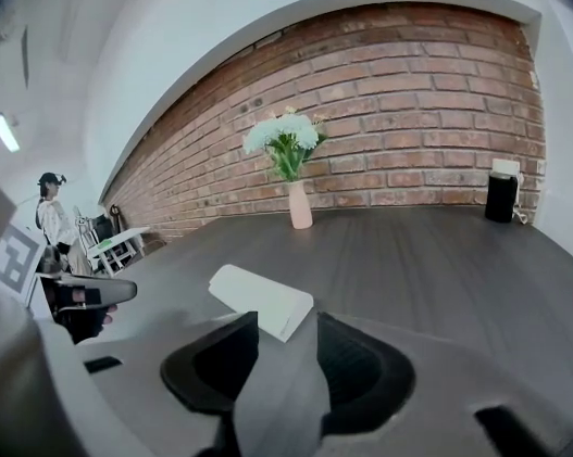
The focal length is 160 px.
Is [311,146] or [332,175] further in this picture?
[332,175]

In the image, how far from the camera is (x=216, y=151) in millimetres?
692

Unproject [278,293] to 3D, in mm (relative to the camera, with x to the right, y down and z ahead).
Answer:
(-9, 76, 183)

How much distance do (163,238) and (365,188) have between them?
5.311 feet

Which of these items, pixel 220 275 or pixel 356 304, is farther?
pixel 220 275

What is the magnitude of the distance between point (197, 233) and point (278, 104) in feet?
1.911

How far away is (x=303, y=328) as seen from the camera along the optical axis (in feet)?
0.548

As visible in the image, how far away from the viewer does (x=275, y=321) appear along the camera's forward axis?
0.512 feet

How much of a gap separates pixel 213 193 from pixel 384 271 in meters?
0.817

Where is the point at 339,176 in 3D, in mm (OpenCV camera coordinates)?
(177, -175, 524)

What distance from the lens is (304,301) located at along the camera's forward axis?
0.174 metres

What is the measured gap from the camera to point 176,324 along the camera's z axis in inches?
7.63

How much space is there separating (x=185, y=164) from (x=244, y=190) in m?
0.441

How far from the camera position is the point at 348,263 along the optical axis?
26.4cm

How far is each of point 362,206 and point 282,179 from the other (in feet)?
1.014

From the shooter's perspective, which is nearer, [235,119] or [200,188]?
[235,119]

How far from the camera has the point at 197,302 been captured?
23.6 centimetres

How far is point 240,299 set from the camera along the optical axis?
196mm

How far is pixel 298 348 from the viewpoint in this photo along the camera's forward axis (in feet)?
0.473

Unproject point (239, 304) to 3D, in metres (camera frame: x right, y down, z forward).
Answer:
(-0.060, 0.097, 0.194)

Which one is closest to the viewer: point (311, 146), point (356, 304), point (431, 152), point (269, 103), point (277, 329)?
point (277, 329)

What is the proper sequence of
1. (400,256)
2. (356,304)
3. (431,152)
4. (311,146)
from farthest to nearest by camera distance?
(431,152) → (311,146) → (400,256) → (356,304)

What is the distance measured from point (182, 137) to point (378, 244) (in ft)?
3.375
